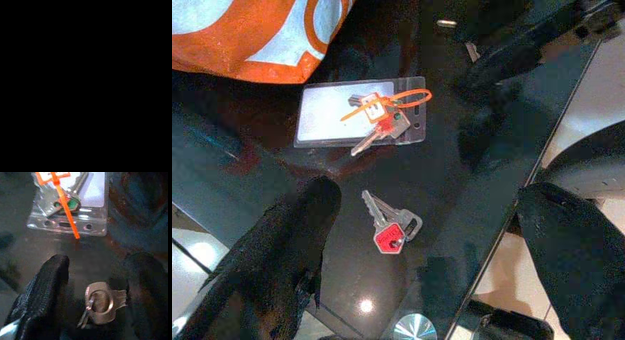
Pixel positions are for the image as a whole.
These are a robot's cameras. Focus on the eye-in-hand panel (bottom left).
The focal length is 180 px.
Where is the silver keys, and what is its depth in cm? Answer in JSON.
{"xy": [101, 303], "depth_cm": 11.6}
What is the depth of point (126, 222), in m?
0.14
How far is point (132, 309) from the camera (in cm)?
7.6
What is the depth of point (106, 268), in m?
0.13
